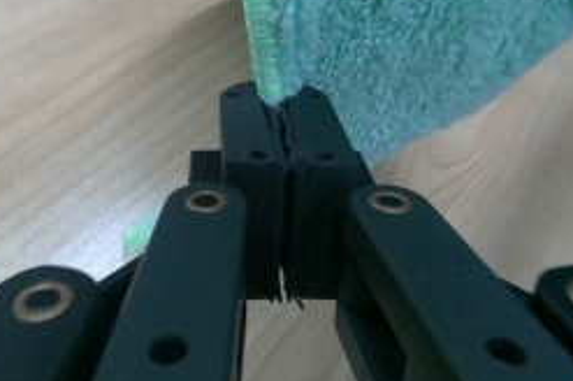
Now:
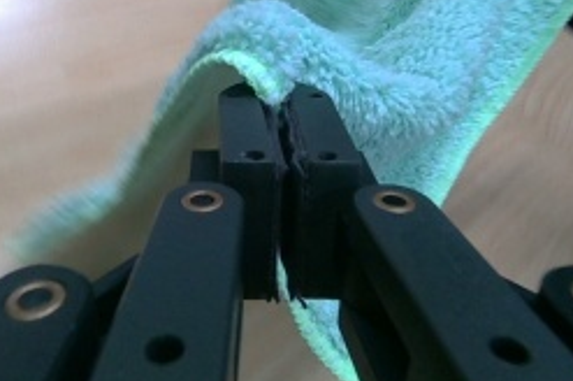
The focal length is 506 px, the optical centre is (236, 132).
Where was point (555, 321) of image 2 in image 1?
on the gripper
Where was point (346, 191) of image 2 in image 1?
on the gripper
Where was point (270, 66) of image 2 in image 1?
moved
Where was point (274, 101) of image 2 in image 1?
moved
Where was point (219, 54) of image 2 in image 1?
moved
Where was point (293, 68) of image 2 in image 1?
moved
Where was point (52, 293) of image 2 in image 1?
on the gripper
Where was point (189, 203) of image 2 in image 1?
on the gripper
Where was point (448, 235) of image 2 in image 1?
on the gripper
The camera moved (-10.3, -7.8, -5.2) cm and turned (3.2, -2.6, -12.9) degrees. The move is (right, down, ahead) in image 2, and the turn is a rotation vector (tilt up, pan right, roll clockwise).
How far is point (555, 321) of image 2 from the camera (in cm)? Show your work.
In image 1: it moves with the camera, so can't triangulate
Depth by eye ≈ 5.8 cm
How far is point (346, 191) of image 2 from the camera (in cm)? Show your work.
In image 1: it moves with the camera, so can't triangulate
Depth by eye ≈ 8.4 cm
